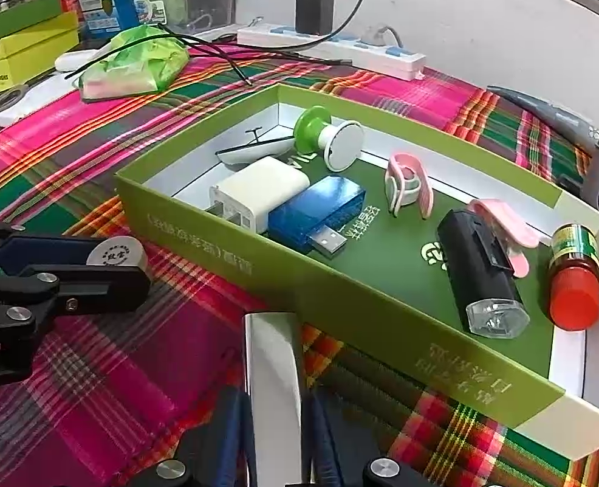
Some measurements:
<question>How far back from the lens is the slim shiny silver rectangular case seen at x=273, y=394? Give it in cm.</question>
<answer>roughly 11.3 centimeters</answer>
<question>I need to know which of the surface at x=109, y=452 and the surface at x=390, y=17 is farther from the camera.</question>
<answer>the surface at x=390, y=17</answer>
<question>Is the surface at x=73, y=218 more than 9 centimeters from where the picture was taken? Write 1 for yes and 0 for no.</question>
<answer>1</answer>
<question>what is distance of the surface at x=248, y=224 to the camera
Give it in cm.</question>
<answer>roughly 17.0 centimeters</answer>
<question>How much farther off is the surface at x=465, y=278 than the surface at x=44, y=276? Give it in cm.</question>
<answer>roughly 5.4 centimeters</answer>
